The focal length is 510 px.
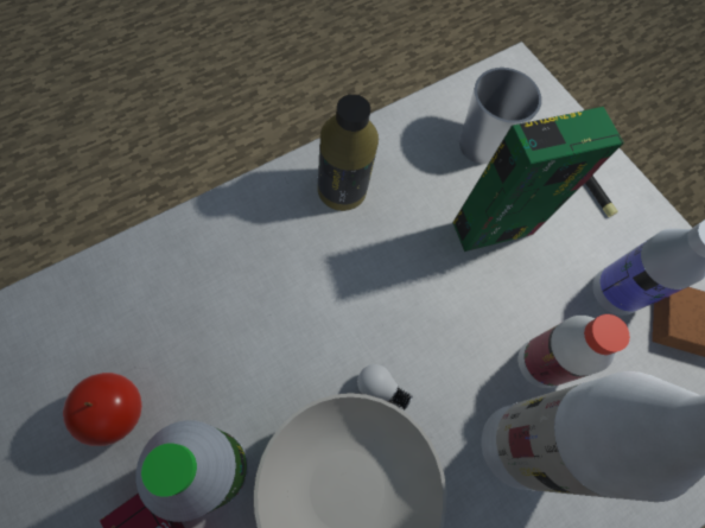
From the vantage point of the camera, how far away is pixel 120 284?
1.655 feet

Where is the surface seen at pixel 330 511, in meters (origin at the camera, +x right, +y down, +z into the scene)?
(-0.019, 0.217, 0.441)

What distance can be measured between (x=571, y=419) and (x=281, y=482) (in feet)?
0.805

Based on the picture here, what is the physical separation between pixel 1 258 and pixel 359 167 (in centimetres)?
118.0

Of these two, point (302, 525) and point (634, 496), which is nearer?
point (634, 496)

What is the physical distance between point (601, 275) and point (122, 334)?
0.490 meters

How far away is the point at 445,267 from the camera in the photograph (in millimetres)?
544

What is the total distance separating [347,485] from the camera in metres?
0.451

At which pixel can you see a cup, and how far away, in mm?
(503,102), 573 mm

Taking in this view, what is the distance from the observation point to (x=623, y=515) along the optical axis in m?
0.467

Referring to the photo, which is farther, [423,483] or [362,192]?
[362,192]

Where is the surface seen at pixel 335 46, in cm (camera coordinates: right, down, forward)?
(-5.5, -68.7, 161.4)

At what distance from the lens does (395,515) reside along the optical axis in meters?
0.441

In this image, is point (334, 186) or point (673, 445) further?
point (334, 186)

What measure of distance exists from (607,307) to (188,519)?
1.469 feet

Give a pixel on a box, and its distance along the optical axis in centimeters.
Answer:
(691, 323), 51.6 centimeters

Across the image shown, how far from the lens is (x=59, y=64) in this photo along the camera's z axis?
1.493 m

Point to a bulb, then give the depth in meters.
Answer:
[382, 386], 0.460 meters

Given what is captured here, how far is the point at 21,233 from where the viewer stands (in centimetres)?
128.9

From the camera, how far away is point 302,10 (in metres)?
1.659
